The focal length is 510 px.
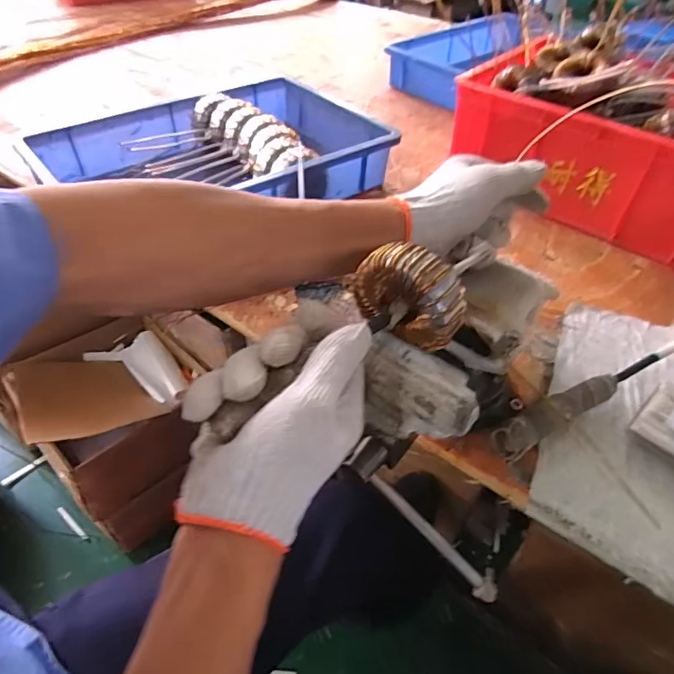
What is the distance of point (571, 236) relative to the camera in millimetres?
669

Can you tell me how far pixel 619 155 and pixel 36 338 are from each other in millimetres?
1139

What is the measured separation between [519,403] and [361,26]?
4.274 ft

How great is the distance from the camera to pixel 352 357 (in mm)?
306

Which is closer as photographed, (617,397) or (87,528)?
(617,397)

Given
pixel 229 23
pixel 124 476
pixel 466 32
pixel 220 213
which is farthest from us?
pixel 229 23

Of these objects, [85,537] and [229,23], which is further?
[229,23]

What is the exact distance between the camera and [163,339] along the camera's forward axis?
1127 mm

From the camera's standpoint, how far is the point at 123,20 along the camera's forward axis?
4.336ft

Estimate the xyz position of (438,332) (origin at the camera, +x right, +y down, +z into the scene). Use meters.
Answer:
(0.068, -0.003, 0.337)

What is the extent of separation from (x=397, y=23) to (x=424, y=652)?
1508 millimetres

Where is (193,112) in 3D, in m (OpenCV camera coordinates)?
(-0.218, -0.340, 0.766)

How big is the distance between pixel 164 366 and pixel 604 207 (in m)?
0.889

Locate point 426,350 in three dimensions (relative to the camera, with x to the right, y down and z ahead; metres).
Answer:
(0.062, 0.009, 0.349)

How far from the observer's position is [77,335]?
1129mm

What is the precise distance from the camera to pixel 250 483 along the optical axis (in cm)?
26.3

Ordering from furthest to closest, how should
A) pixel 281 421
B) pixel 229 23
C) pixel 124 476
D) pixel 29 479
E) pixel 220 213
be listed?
pixel 229 23
pixel 29 479
pixel 124 476
pixel 220 213
pixel 281 421

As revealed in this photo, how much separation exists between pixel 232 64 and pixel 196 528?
43.64 inches

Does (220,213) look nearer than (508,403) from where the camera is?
Yes

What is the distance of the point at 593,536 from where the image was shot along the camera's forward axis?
1.272ft

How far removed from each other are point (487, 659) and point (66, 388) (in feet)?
3.215

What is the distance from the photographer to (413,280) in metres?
0.326

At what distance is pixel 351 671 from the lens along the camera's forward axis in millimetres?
969
